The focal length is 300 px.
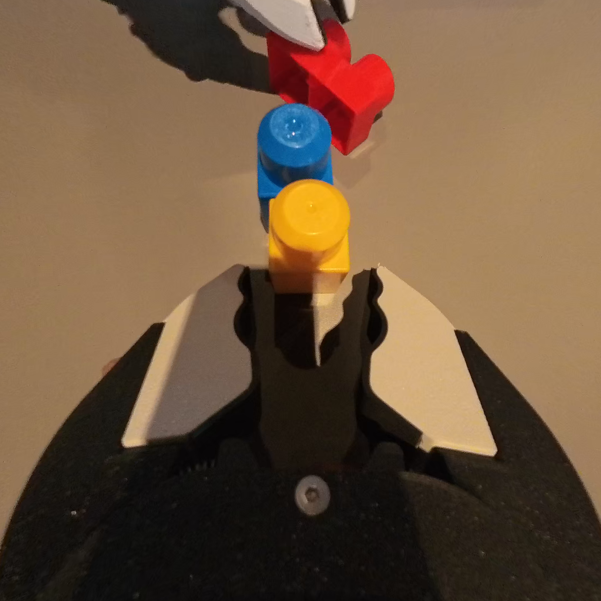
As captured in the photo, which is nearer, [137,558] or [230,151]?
[137,558]

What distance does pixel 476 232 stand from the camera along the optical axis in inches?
6.21

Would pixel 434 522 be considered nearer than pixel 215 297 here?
Yes

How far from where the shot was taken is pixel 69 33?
176 mm

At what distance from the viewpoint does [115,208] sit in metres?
0.157

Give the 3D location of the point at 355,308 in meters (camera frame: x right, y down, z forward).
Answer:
(0.028, 0.003, 0.150)

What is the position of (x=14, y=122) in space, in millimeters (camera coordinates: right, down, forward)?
(-157, -99, 165)

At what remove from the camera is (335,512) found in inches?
1.96

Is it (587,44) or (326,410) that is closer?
(326,410)

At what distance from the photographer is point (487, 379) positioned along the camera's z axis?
7.6 centimetres

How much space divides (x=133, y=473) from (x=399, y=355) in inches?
2.60

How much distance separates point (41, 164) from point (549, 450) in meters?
0.238

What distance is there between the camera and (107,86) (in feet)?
0.558

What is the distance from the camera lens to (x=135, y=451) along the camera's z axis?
6.2cm

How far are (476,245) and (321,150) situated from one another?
0.105m

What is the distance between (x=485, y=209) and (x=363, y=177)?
0.230 feet

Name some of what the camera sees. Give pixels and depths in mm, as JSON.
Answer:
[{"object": "red block", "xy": [339, 85], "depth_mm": 136}, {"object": "yellow single-stud block", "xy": [309, 223], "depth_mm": 96}, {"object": "blue single-stud block", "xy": [292, 146], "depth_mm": 102}]

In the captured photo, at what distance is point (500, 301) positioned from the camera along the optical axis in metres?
0.151
